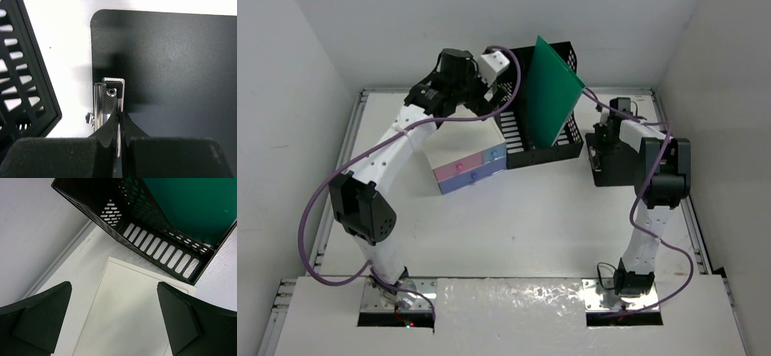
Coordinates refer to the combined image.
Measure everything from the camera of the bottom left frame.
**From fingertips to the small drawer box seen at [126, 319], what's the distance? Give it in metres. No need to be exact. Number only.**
0.14

